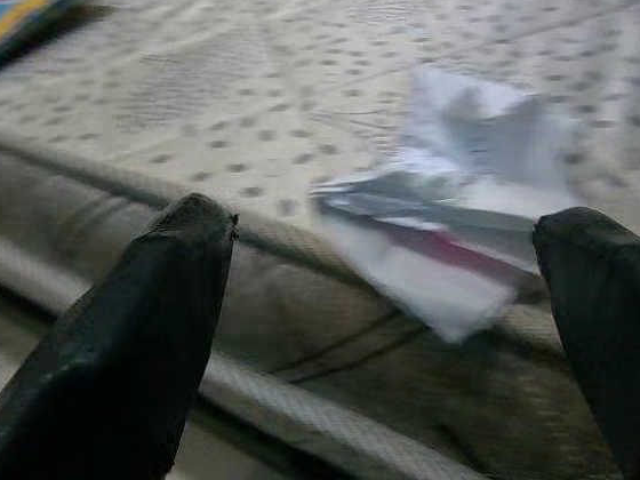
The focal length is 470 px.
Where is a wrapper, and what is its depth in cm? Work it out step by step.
Position in the image: (458, 199)
Edges: (383, 294), (535, 98)
Span in pixels = √((535 − 383)² + (294 − 98)²) = 248 px
Real span ≈ 7.2 cm
Distance from the camera = focal length × real span / span in pixels = 470 × 7.2 / 248 = 13.6 cm
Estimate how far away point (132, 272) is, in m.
0.07
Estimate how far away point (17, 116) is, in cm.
26.5
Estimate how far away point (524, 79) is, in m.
0.22
